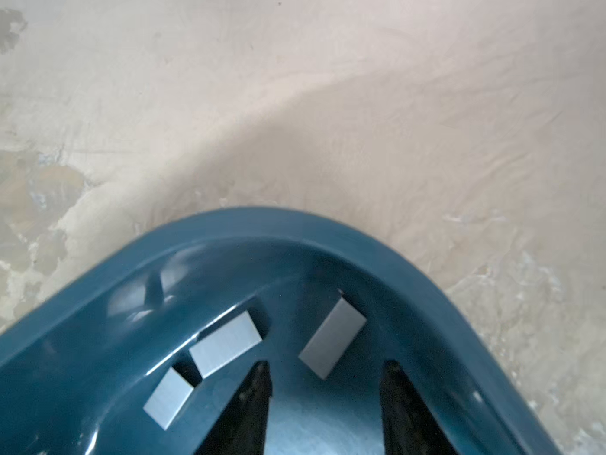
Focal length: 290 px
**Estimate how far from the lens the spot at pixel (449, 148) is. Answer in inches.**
Approximately 4.6 inches.

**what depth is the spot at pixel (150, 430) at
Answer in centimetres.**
The spot at pixel (150, 430) sits about 12.4 centimetres away.

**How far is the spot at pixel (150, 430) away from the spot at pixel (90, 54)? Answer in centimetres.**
Best guess: 15.8 centimetres.

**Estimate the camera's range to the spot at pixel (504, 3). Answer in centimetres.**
Close to 11.5 centimetres.

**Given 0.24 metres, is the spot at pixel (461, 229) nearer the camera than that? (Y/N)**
Y

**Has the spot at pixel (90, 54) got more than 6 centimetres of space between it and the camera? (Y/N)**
Y

